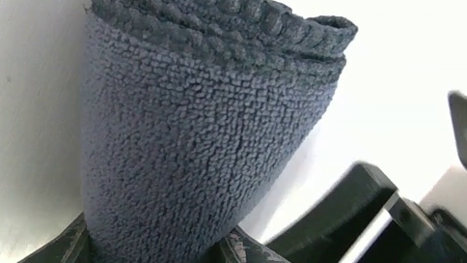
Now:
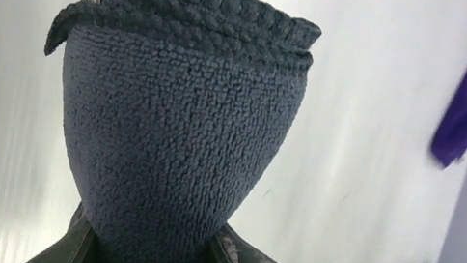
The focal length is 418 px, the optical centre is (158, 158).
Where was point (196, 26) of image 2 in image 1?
moved
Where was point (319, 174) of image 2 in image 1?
[435, 83]
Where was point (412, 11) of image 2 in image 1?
out of view
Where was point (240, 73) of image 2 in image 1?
moved
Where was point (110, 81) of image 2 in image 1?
moved
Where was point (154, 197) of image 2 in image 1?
moved
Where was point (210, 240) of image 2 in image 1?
on the gripper
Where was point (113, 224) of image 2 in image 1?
on the gripper
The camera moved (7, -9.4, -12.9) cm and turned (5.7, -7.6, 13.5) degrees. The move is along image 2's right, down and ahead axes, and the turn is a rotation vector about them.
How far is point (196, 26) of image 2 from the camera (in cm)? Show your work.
In image 1: it moved, so can't triangulate
Depth ≈ 9.1 cm
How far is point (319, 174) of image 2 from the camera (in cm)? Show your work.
In image 1: (435, 83)
Lens distortion: small
Corrected for the turn = (435, 83) rotated by (-5.7, 7.6, -13.5) degrees = (492, 46)
Disparity in x = 492 - 319 = 173 px
Pixels from centre = 492 - 158 = 334 px
Depth = (focal length * move right - pixels from centre * move ahead) / disparity = (418 * 7 - 334 * (-12.9)) / 173 = (2926 - (-4308.6)) / 173 = 7234.6 / 173 = 41.8 cm
